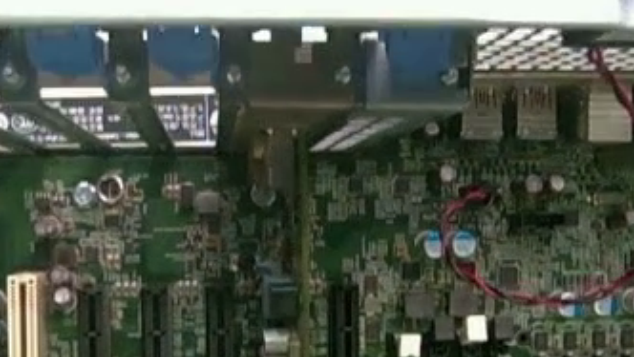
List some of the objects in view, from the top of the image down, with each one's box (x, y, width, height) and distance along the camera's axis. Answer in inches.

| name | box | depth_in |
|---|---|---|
| blue capacitor | [451, 229, 26, 31] | 9.7 |
| blue capacitor | [420, 231, 23, 29] | 9.7 |

